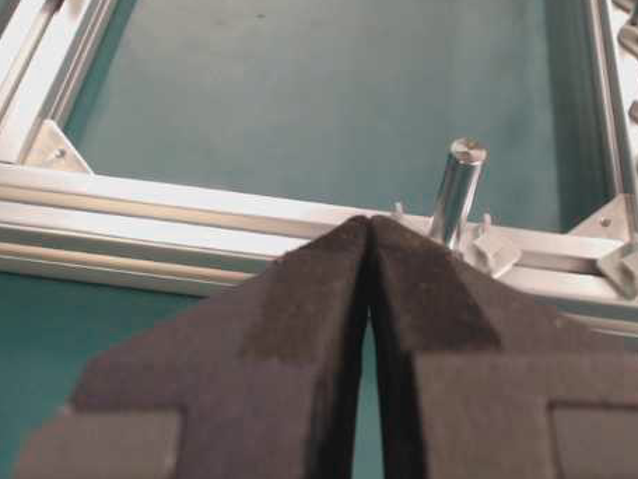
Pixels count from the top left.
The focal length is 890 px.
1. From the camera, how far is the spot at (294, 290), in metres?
~0.107 m.
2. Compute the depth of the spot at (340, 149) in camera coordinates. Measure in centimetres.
~40.1 cm.
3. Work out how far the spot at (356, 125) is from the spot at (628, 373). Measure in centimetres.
~33.8 cm.
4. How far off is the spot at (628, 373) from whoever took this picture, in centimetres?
~8.0 cm.
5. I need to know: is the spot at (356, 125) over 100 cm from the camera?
No.
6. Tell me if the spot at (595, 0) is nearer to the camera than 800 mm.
Yes.
